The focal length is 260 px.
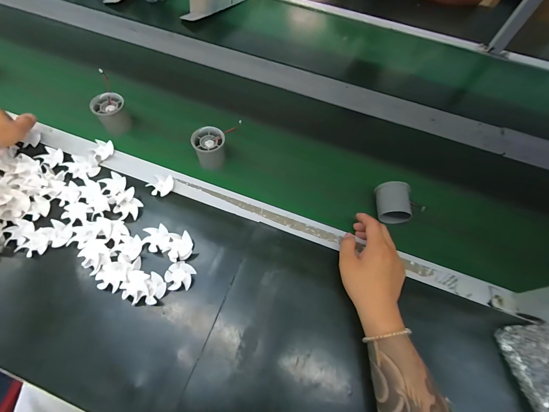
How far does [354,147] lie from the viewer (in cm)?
61.0

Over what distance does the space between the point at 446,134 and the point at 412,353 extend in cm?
44.0

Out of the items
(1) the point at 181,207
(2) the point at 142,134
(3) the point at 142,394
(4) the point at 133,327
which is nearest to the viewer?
(3) the point at 142,394

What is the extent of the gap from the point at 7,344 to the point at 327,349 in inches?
16.78

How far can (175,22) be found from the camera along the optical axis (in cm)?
80.2

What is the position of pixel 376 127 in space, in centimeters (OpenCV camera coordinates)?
(22.8, -17.4, 57.6)

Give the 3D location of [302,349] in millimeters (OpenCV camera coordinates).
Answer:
(38, 193, 348)

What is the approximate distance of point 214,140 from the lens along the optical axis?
0.459 meters

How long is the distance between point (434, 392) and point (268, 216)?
0.304 meters

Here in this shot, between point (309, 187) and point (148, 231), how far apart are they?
392 millimetres

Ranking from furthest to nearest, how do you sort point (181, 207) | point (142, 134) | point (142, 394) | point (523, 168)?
point (142, 134)
point (523, 168)
point (181, 207)
point (142, 394)

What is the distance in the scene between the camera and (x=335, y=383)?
33.1 cm

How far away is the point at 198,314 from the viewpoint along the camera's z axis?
0.364 meters

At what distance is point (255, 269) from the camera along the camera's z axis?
1.296 ft

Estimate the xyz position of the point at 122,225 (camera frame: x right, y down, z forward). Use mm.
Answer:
(-241, 30, 410)

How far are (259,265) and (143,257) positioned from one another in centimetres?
17.4

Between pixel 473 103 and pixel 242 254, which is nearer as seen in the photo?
pixel 242 254

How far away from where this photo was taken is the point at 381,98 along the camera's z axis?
24.32 inches

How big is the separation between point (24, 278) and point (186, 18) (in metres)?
0.713

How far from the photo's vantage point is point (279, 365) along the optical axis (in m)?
0.341

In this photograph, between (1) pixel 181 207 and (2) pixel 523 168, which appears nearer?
(1) pixel 181 207

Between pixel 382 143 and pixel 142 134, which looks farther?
pixel 142 134

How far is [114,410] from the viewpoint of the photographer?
12.23 inches
